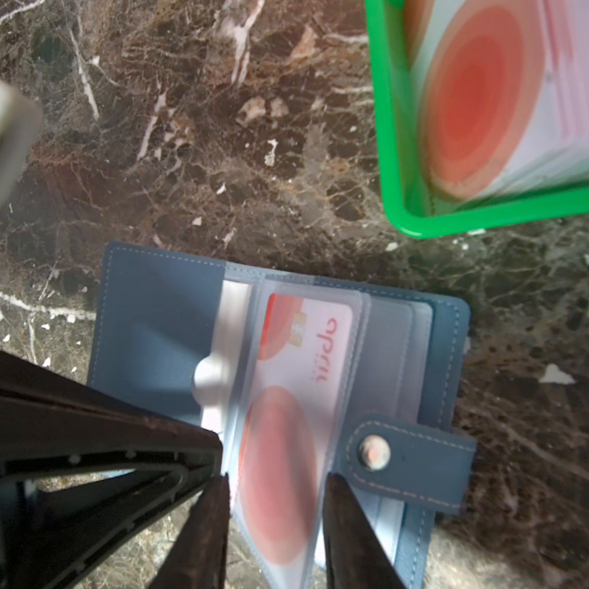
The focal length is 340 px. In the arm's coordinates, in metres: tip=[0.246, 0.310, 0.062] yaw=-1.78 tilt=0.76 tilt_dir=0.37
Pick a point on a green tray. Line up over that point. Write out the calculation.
Green tray: at (540, 204)
Where the gripper would land: (279, 486)
Gap right in the picture ≈ 0.068 m
Gap up in the picture ≈ 0.071 m
Picture right, in the arm's axes = (cos(yaw), sin(yaw)) = (cos(-1.78), sin(-1.78)) = (-0.208, -0.978)
Picture up, in the arm's axes = (-sin(yaw), cos(yaw)) = (0.978, -0.208)
Move = gap right × picture right + gap up × picture up = 0.068 × (-0.208, -0.978) + 0.071 × (0.978, -0.208) = (0.055, -0.081) m
Target = tip + move = (0.246, 0.310) + (0.055, -0.081) = (0.301, 0.229) m
Length of the move = √(0.055² + (-0.081)²) = 0.098 m
Already lined up (within 0.02 m)? 0.098 ≥ 0.02, so no
